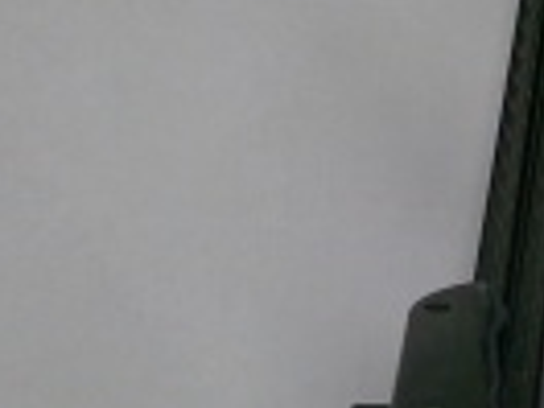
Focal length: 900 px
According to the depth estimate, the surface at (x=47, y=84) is 16.3 centimeters from the camera.
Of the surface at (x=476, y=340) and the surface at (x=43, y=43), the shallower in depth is the surface at (x=476, y=340).
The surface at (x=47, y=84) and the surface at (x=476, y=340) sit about 10.2 centimeters from each other.
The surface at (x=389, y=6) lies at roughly 15.2 centimeters from the camera.
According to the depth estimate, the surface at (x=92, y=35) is 16.6 centimeters from the camera.
